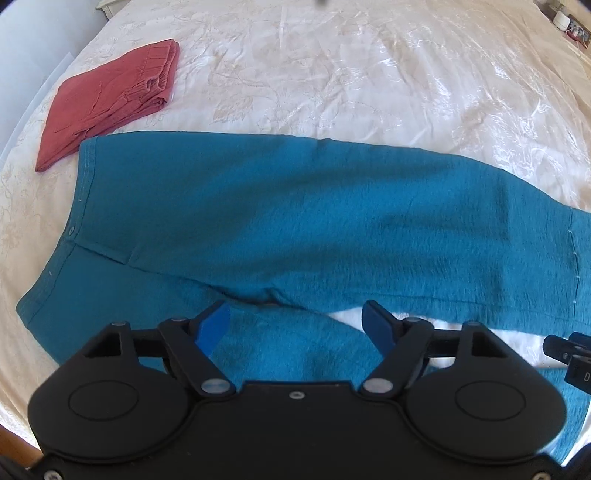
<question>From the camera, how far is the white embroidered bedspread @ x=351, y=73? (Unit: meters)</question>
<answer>0.360 meters, roughly.</answer>
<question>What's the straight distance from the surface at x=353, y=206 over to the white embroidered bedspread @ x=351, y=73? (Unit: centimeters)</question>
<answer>I get 24.0 centimeters.</answer>
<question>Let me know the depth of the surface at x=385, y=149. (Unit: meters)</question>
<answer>I'd say 0.308 meters.</answer>
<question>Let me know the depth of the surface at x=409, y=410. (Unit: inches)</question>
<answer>Roughly 2.0 inches.</answer>
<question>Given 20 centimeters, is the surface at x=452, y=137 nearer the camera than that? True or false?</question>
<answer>false</answer>
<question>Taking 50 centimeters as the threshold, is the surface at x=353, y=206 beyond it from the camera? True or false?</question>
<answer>false</answer>
